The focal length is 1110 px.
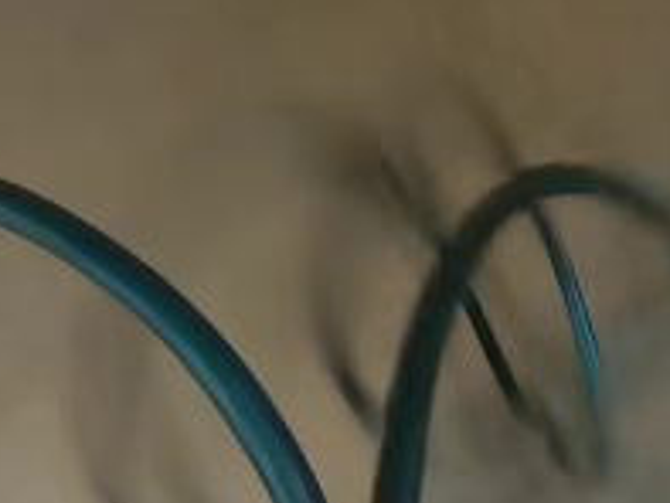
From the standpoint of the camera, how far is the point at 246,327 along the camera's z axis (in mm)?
266

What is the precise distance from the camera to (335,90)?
0.28 meters

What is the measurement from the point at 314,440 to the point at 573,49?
0.368 ft

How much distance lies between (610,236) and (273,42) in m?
0.10

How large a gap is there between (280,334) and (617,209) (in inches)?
3.30

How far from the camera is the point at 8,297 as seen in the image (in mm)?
283

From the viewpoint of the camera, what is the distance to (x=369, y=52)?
280mm

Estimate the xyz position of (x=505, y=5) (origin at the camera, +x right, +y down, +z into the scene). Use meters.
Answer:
(0.042, -0.060, 0.275)

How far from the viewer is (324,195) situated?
271mm

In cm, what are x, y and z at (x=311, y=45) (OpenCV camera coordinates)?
(-0.6, -5.2, 28.5)

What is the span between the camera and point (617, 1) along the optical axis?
0.27m

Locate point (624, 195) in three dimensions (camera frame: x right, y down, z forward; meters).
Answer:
(0.067, -0.013, 0.254)

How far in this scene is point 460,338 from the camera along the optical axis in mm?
252

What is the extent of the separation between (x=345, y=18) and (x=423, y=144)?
0.135 feet

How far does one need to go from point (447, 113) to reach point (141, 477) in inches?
4.49

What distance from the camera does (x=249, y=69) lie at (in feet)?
0.94

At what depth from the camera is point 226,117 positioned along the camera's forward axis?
0.28 metres

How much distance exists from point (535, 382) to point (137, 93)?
0.13 meters
